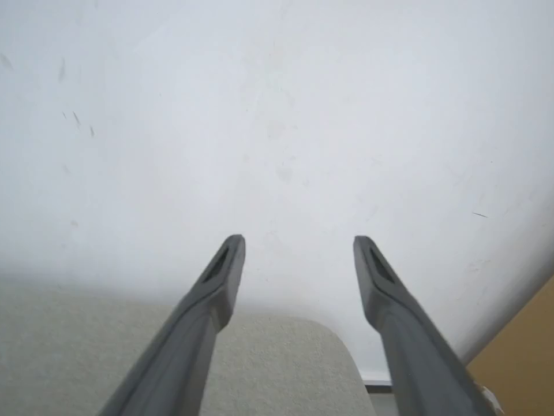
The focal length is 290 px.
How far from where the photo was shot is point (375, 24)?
1.075 ft

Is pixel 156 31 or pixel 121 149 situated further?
pixel 121 149

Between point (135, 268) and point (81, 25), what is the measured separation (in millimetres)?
351

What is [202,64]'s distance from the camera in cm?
34.5

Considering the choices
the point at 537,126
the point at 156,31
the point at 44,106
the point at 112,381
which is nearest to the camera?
the point at 112,381

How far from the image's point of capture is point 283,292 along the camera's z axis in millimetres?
547

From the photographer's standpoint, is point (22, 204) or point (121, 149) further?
point (22, 204)

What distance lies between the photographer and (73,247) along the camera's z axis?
466mm

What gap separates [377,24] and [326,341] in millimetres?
441

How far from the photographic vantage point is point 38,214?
0.433 m

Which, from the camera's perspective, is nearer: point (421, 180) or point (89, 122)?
point (89, 122)

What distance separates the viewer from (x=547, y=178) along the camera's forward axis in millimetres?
449

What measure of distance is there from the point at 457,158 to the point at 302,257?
0.302 m

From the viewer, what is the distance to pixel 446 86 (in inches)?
14.41

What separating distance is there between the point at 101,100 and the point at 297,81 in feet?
0.794

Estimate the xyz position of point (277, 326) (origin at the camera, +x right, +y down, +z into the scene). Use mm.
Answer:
(1, 178, 432)

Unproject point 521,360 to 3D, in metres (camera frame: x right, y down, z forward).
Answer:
(0.463, 0.291, 0.493)

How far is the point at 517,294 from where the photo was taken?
0.607 metres

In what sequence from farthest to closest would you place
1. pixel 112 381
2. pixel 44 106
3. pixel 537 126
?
pixel 537 126 → pixel 44 106 → pixel 112 381

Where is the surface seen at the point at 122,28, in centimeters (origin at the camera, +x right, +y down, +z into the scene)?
(-17.2, -20.0, 32.3)

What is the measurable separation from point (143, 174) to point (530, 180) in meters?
0.620

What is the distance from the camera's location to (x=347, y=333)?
0.626 m

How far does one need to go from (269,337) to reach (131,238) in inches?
10.33
